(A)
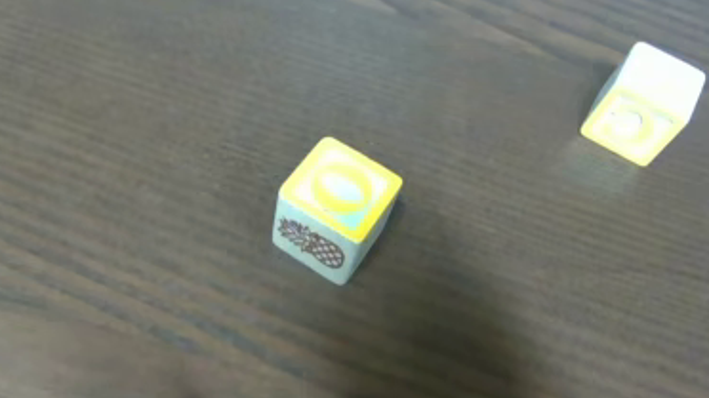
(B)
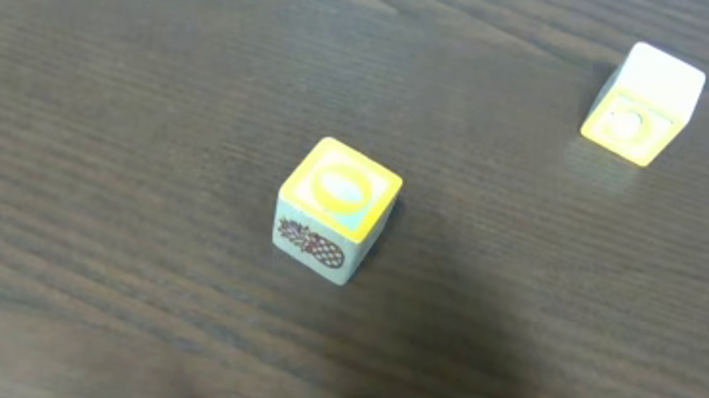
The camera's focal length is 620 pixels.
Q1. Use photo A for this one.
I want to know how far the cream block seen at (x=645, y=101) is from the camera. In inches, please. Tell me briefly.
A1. Approximately 9.7 inches.

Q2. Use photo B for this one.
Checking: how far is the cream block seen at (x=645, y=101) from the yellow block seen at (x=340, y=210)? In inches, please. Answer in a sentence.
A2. That's roughly 5.2 inches.

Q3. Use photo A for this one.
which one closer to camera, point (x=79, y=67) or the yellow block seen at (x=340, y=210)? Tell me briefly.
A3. The yellow block seen at (x=340, y=210).

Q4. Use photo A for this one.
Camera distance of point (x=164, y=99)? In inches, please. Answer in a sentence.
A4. Point (x=164, y=99) sits about 9.4 inches away.

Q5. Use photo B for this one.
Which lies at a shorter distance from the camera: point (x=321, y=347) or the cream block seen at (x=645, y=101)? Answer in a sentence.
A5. Point (x=321, y=347) is closest.

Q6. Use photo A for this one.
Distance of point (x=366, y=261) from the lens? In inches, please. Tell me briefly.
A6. 8.5 inches, roughly.

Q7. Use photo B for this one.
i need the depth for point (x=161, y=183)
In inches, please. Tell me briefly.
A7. Approximately 8.6 inches.

